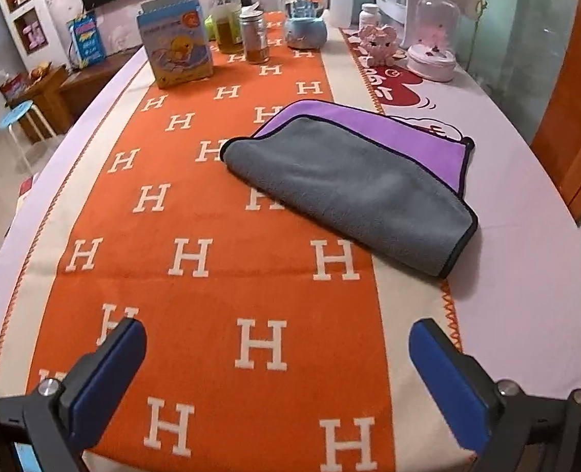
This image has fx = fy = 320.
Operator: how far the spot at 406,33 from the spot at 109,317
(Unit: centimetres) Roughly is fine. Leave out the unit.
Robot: 76
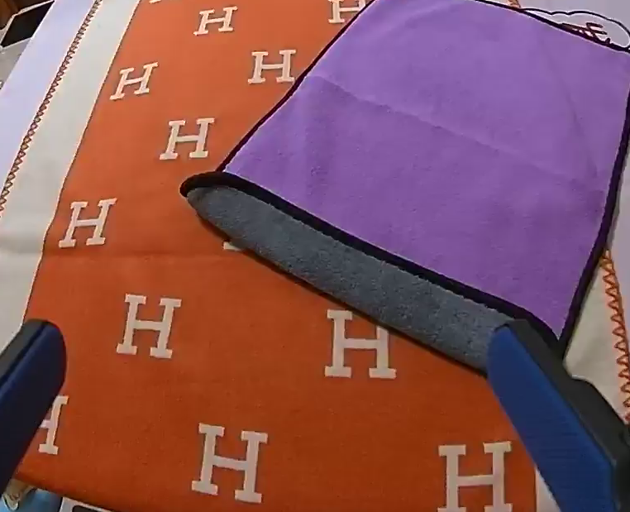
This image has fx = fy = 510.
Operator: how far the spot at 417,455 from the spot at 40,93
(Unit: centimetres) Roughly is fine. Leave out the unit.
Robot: 53
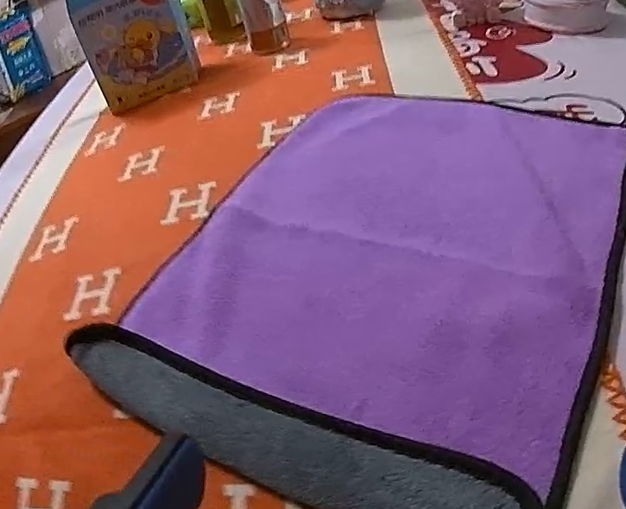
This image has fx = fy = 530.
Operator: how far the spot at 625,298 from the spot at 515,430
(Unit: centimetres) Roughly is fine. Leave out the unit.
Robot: 11
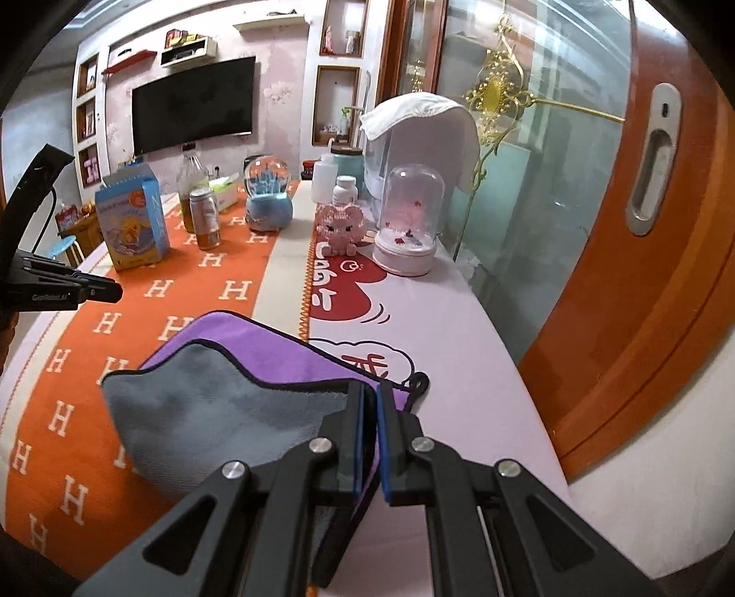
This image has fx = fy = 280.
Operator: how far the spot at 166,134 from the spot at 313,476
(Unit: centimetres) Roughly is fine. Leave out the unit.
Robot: 253
